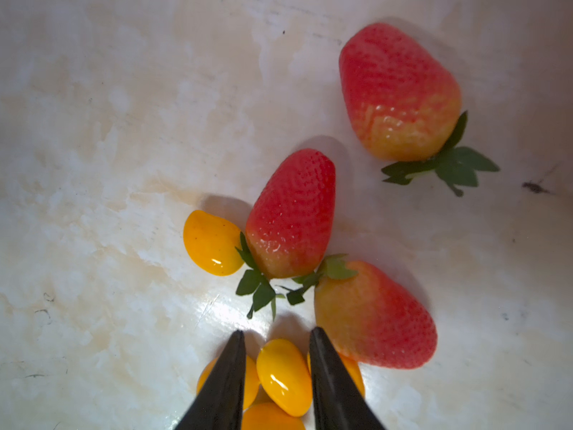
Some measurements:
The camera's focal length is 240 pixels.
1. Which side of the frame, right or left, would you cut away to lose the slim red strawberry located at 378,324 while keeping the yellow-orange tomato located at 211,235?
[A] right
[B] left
[A]
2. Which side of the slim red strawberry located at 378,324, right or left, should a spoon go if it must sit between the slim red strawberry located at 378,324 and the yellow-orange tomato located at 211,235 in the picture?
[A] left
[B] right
[A]
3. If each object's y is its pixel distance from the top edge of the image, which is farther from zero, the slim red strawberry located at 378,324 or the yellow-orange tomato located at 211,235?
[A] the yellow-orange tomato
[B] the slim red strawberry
[B]
